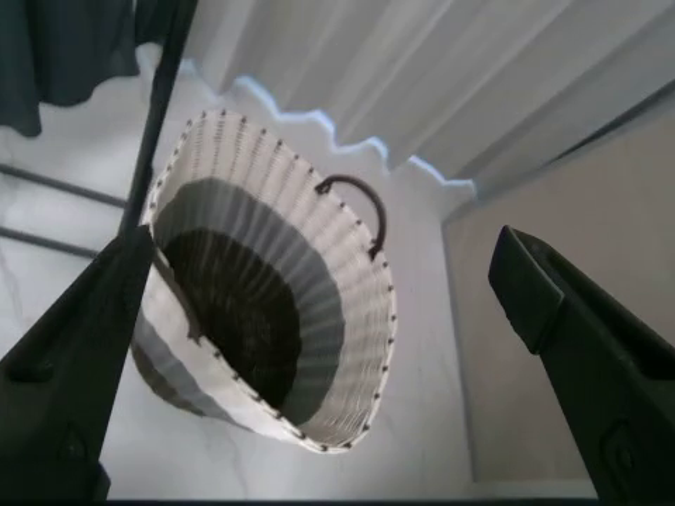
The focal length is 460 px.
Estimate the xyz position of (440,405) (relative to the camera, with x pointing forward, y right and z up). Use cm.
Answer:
(126.5, 27.6, -41.5)

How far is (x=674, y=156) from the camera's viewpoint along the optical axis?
103.7 centimetres

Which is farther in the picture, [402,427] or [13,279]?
[402,427]

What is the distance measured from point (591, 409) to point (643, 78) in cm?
139.0

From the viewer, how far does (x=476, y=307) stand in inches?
53.74

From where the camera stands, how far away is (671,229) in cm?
100.3

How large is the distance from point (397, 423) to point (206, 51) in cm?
110.2

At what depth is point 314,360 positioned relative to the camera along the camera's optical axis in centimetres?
85.2

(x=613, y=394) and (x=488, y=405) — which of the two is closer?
(x=613, y=394)

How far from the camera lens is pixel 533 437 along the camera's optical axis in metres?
1.133

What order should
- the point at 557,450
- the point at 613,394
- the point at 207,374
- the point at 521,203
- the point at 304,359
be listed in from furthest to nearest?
the point at 521,203, the point at 557,450, the point at 304,359, the point at 207,374, the point at 613,394

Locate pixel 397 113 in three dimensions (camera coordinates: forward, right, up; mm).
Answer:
(1388, 175, 419)

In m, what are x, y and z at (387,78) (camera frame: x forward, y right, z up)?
(1.274, 0.134, 0.483)

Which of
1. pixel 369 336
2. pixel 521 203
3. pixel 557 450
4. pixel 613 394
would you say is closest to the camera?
pixel 613 394

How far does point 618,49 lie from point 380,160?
678 mm

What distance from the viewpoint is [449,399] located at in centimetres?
128.8

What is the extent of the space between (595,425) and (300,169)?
0.634 metres

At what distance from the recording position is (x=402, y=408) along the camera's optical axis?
120.2 centimetres

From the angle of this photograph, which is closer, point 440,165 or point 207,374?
point 207,374

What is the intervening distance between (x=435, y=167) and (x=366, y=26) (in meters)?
0.596

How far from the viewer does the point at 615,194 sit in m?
1.118

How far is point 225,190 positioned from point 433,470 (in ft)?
2.866

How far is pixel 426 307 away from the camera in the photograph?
1.386 meters
